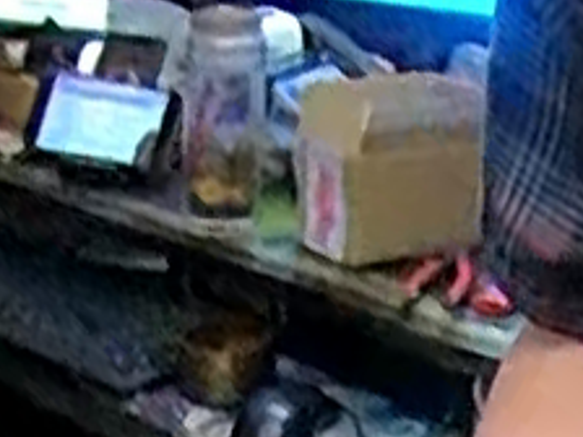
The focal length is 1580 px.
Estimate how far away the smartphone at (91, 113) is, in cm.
140.8
